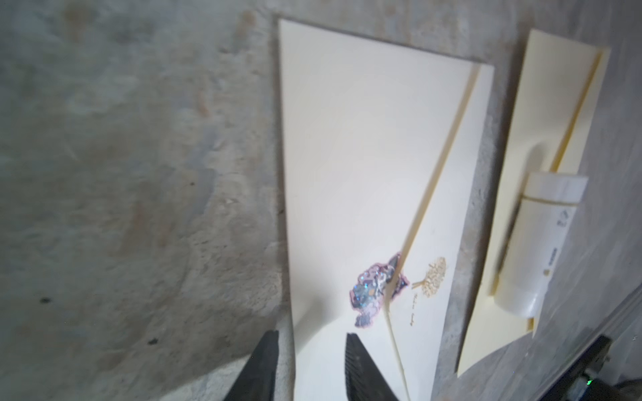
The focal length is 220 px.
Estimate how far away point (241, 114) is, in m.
0.072
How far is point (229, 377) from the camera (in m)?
0.095
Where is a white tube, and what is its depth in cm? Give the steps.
Position in the image: (553, 192)
Edges: (513, 313), (559, 174)
Size in the image = sqrt((559 - 513)^2 + (313 - 174)^2) = 146 px
Physical size: about 9.0 cm
Depth = focal length * physical size / size in the image = 220 * 9.0 / 146 = 13.6 cm
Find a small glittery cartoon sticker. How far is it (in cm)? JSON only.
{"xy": [366, 294], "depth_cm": 11.5}
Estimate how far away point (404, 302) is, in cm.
12.9
